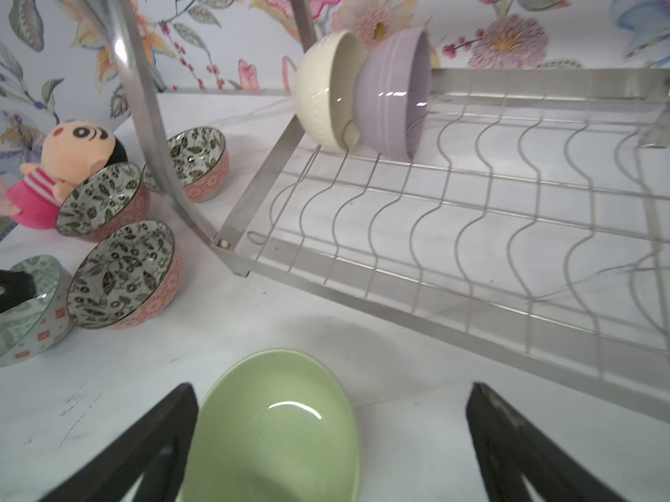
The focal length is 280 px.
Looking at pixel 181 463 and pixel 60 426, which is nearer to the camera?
pixel 181 463

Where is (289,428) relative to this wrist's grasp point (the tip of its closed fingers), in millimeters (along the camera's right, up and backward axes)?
(-35, -91, -142)

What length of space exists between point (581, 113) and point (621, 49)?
12.4cm

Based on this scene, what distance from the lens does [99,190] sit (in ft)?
1.298

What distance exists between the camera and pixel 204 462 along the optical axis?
198 millimetres

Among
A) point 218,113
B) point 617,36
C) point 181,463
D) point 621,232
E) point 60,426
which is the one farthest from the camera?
point 218,113

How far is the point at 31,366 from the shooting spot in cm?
31.8

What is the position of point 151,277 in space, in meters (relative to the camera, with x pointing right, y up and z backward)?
(-0.220, -0.029, -0.332)

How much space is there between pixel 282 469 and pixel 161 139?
0.249m

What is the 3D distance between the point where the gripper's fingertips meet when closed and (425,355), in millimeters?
170

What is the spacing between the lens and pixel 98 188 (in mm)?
395

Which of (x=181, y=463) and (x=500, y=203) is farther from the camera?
(x=500, y=203)

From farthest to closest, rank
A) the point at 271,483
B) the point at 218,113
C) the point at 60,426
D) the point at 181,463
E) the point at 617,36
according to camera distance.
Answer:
1. the point at 218,113
2. the point at 617,36
3. the point at 60,426
4. the point at 271,483
5. the point at 181,463

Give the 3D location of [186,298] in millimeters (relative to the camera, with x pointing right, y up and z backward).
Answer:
(-170, -50, -320)

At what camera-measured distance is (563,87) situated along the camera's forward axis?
11.53 inches

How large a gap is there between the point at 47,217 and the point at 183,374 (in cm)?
34.2

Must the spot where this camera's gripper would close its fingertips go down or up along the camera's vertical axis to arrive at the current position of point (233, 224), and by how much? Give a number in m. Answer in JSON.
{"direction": "up", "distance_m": 0.071}

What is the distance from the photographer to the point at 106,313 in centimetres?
29.7

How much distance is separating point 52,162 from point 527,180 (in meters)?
0.624

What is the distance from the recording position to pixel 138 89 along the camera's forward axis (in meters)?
0.176

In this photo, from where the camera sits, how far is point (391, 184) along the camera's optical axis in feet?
1.088

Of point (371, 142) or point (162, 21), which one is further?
point (162, 21)

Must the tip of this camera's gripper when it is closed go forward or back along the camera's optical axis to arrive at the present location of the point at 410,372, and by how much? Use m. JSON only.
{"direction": "forward", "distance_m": 0.142}

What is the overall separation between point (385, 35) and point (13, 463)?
0.641 meters

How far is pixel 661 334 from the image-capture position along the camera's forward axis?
8.49 inches

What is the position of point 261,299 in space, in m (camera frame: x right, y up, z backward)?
(-0.079, -0.047, -0.300)

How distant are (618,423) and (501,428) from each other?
19.7 centimetres
